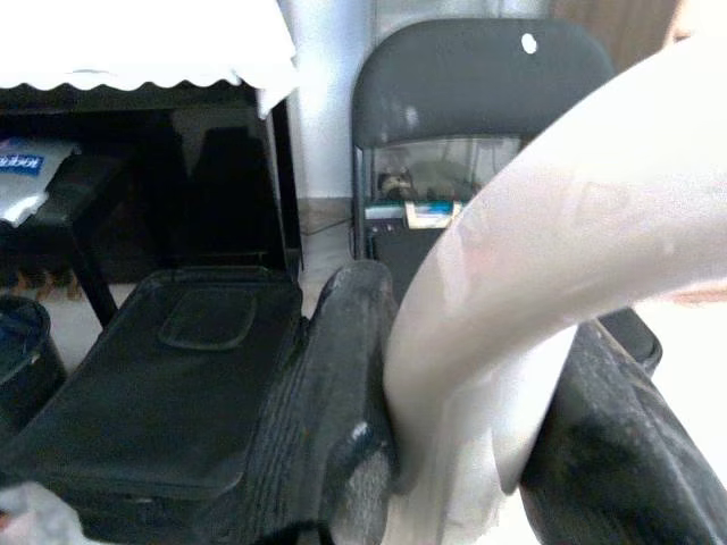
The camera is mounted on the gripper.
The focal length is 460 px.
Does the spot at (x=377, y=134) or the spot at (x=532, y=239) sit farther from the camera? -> The spot at (x=377, y=134) is farther.
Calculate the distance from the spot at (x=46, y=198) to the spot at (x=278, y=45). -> That's roughly 47.7 cm.
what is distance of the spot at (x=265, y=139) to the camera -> That's 93.1 cm.
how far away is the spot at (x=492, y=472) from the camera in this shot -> Looks like 6.4 cm.
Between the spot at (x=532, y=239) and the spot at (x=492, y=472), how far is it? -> Approximately 3.3 cm.
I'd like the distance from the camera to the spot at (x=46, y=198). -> I'd say 79.0 cm.
